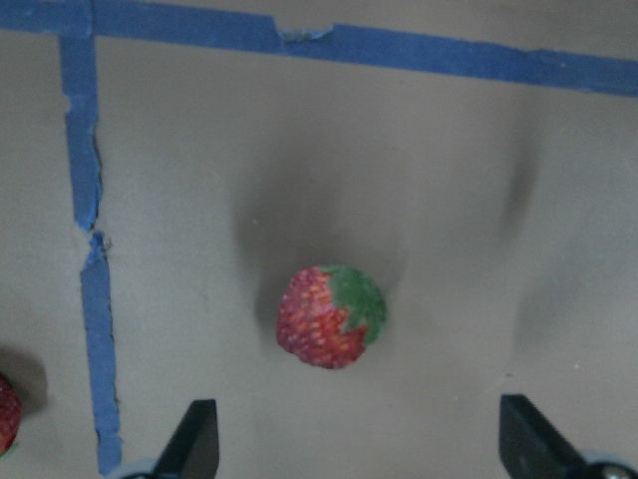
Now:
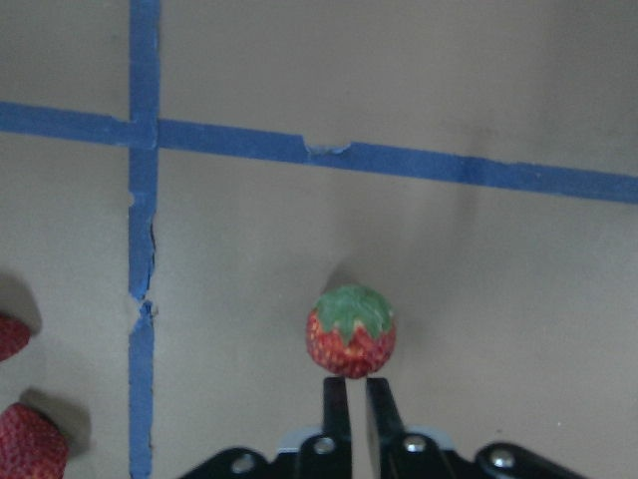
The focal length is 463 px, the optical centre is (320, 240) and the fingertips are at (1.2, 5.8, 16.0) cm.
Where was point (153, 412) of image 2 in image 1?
[115, 362]
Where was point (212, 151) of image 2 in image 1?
[162, 39]
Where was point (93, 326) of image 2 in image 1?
[36, 263]
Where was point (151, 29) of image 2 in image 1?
out of view
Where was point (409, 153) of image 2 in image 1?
[405, 38]
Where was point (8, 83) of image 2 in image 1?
out of view
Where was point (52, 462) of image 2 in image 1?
[1, 419]
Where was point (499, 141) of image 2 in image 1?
[517, 20]
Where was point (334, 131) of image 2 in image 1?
[312, 9]
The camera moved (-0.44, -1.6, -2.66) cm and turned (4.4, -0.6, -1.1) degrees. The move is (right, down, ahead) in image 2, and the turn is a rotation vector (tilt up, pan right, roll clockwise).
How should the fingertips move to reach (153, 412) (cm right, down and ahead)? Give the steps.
In image 1: (115, 362)
Lens distortion: small
Corrected for the turn = (115, 362) rotated by (-4.4, 0.6, 1.1) degrees = (113, 396)
Shift in x = 113 - 153 = -40 px
Pixels from centre = 113 - 320 = -207 px
Depth = (focal length * move right - pixels from centre * move ahead) / shift = (463 * (-0.44) - (-207) * (-2.66)) / (-40) = (-203.72 - 550.62) / (-40) = -754.34 / (-40) = 18.9 cm
Right of the camera = (x - centre x) * depth / focal length = (153 - 320) * 18.9 / 463 = -6.8 cm
Down from the camera = (y - centre y) * depth / focal length = (412 - 240) * 18.9 / 463 = 7.0 cm
From the fingertips = (right, down, depth) - fingertips = (-6.8, 7.0, 18.9) - (1.2, 5.8, 16.0) = (-8.0, 1.2, 2.9) cm
Between the fingers? no
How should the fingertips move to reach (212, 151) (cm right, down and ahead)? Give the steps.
In image 1: (162, 39)
Lens distortion: small
Corrected for the turn = (162, 39) rotated by (-4.4, 0.6, 1.1) degrees = (175, 78)
Shift in y = 78 - 151 = -73 px
Pixels from centre = 78 - 240 = -162 px
Depth = (focal length * move down - pixels from centre * move ahead) / shift = (463 * (-1.6) - (-162) * (-2.66)) / (-73) = (-740.8 - 430.92) / (-73) = -1171.72 / (-73) = 16.1 cm
Right of the camera = (x - centre x) * depth / focal length = (212 - 320) * 16.1 / 463 = -3.8 cm
Down from the camera = (y - centre y) * depth / focal length = (151 - 240) * 16.1 / 463 = -3.1 cm
From the fingertips = (right, down, depth) - fingertips = (-3.8, -3.1, 16.1) - (1.2, 5.8, 16.0) = (-5.0, -8.9, 0.1) cm
Between the fingers? no
